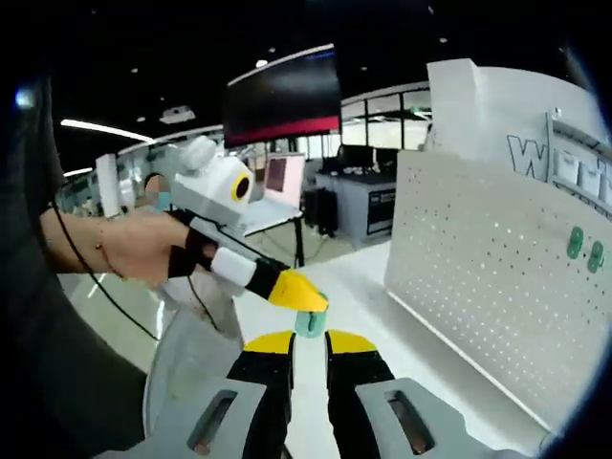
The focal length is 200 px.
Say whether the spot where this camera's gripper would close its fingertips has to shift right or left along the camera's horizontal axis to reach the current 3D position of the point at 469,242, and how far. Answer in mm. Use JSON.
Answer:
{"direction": "right", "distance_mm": 269}

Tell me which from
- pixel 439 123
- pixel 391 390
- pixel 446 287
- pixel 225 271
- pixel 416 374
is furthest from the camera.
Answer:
pixel 439 123

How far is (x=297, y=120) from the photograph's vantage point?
2.035 feet

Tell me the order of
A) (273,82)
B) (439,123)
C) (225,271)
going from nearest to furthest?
(225,271) < (273,82) < (439,123)

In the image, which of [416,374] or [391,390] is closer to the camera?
[391,390]

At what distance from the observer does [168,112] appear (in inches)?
115.86

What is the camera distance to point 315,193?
2680 mm

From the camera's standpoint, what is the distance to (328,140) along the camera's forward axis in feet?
16.261

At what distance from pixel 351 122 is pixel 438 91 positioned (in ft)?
9.514

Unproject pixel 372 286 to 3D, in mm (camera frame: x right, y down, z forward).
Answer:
(181, 142, 552)

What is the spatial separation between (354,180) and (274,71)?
79.53 inches

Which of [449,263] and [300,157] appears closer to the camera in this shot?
[449,263]

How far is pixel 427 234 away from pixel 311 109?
1.733 ft

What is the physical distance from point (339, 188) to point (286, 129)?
6.595 ft

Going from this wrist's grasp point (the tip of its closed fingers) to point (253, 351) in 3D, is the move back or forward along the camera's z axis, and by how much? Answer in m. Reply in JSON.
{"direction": "back", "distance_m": 0.051}

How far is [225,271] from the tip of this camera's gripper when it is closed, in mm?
80

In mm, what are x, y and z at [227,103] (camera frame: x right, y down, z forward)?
(-387, -627, 745)

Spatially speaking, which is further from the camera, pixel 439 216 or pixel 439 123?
pixel 439 123

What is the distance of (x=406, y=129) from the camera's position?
313.2 cm

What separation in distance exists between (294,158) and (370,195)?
65.61 inches

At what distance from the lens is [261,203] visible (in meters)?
1.005

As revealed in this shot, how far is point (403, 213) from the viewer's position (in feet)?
1.378

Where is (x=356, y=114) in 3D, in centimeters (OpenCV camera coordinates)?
(112.8, -297.1, 416.6)

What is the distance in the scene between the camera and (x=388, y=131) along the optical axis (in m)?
3.526

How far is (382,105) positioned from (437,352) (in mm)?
4508

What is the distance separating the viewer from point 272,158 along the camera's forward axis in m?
0.949

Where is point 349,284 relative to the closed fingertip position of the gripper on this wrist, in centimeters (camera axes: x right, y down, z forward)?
(10.5, 8.2, 44.2)
